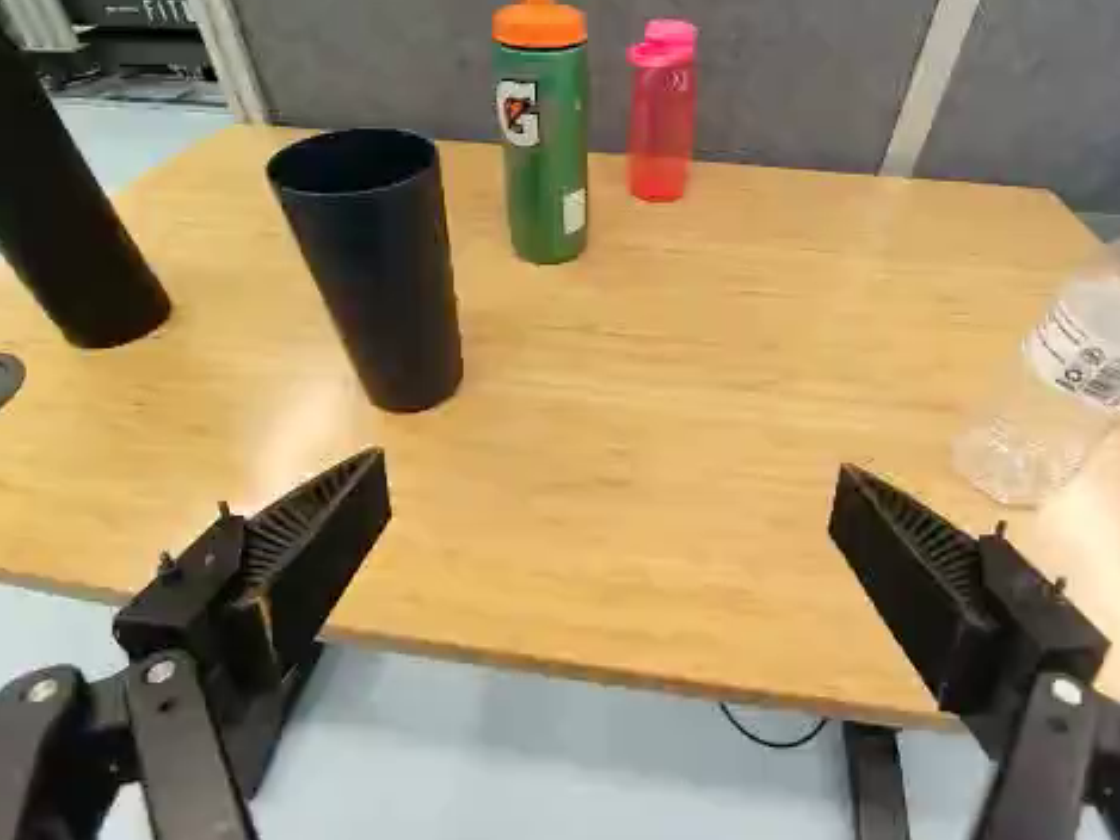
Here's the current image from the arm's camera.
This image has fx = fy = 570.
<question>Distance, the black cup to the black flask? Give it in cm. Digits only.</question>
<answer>25</answer>
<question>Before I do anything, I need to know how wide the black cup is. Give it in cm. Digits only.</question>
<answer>8</answer>
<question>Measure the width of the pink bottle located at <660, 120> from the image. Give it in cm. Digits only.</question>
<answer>7</answer>
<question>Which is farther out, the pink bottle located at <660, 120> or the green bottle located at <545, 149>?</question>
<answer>pink bottle</answer>
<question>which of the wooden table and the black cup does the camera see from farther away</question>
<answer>wooden table</answer>
